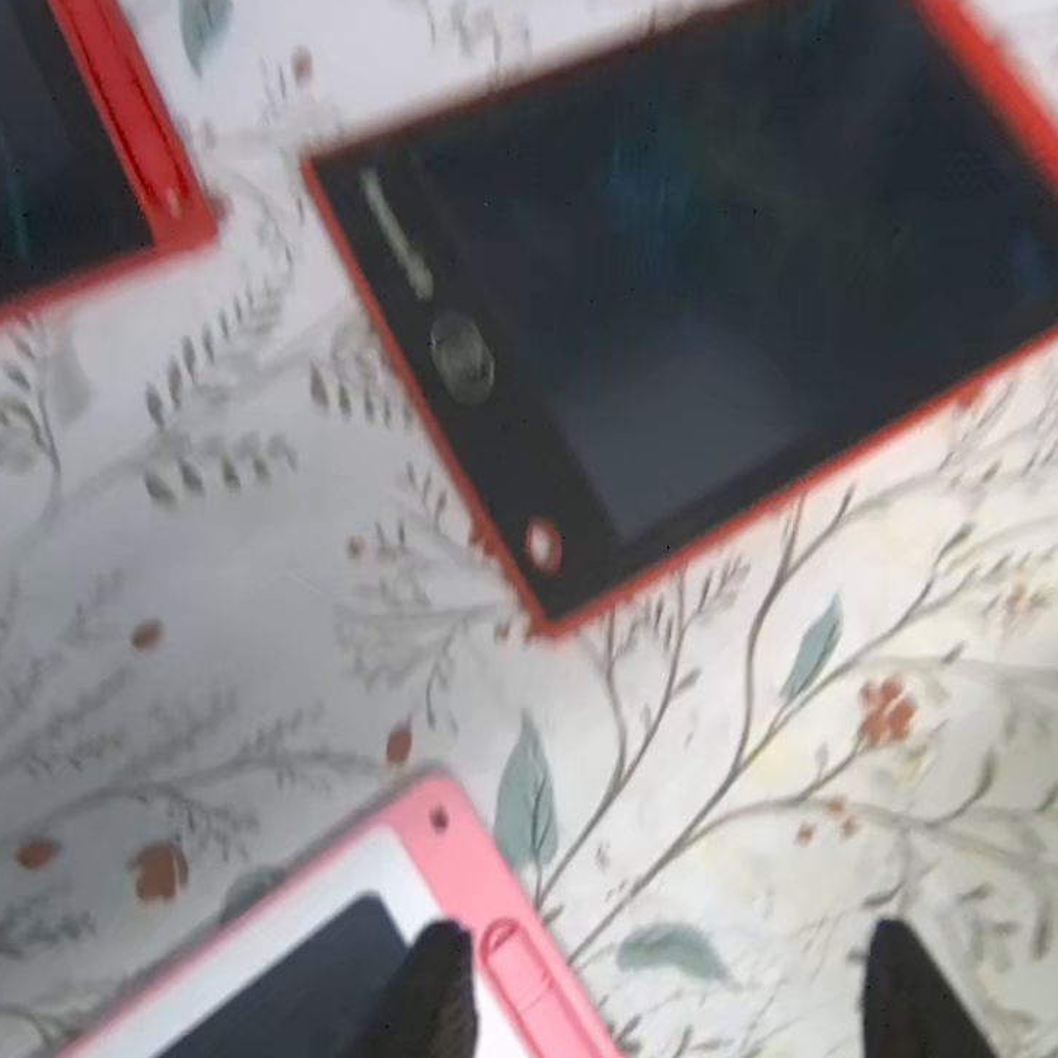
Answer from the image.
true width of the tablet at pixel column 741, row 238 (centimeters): 14
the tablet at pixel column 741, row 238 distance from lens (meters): 0.29
